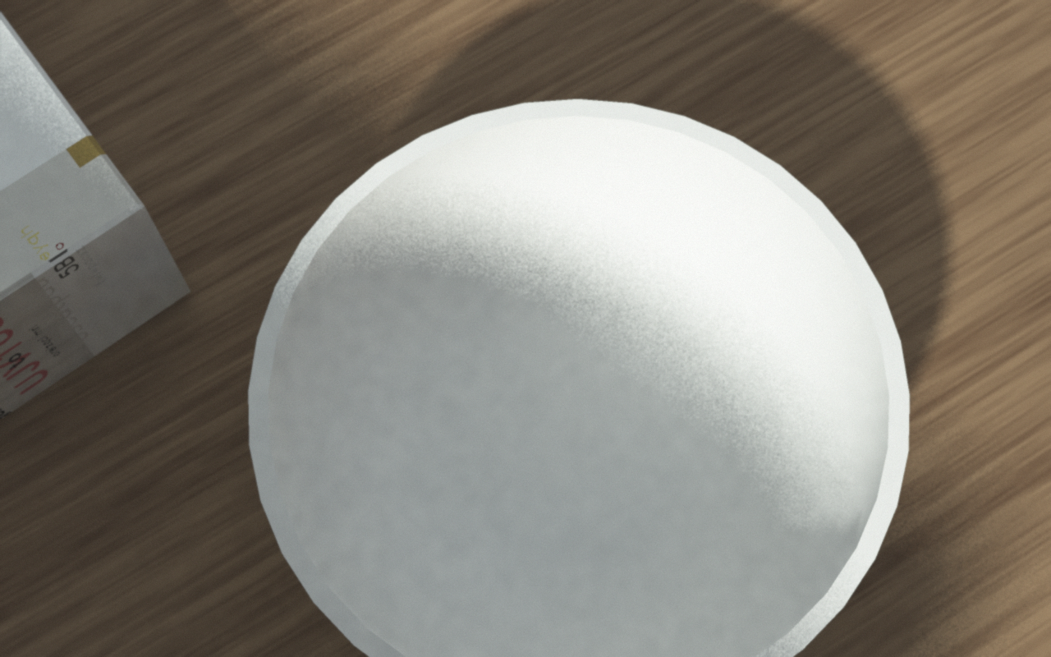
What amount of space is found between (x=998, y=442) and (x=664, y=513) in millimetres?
58

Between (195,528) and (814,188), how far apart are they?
0.12 metres

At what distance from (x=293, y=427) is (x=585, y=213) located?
0.06 m

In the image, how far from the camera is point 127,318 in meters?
0.28

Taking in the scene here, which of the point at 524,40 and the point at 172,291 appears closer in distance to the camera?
the point at 172,291

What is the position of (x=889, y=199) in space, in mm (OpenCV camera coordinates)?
(65, -23, 295)

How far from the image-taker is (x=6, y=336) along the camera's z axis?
261 millimetres

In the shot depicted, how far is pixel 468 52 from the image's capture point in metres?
0.31

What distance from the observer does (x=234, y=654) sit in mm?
269

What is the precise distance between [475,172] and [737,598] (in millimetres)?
80

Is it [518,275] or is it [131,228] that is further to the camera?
[518,275]

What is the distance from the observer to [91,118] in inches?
11.92

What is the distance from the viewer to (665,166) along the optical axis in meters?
0.27

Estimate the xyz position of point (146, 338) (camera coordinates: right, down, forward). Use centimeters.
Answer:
(-6.5, 0.2, 28.8)

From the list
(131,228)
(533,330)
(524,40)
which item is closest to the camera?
(131,228)

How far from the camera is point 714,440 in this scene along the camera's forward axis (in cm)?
27.6

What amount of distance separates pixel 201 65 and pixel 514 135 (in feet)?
0.24

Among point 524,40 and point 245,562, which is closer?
point 245,562

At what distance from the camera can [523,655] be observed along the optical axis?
25.7 cm

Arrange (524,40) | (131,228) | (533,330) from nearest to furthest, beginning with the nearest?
(131,228)
(533,330)
(524,40)

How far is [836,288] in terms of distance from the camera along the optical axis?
0.26 m

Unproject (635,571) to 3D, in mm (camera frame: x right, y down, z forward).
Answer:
(18, 39, 269)

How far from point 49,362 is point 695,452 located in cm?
10.8
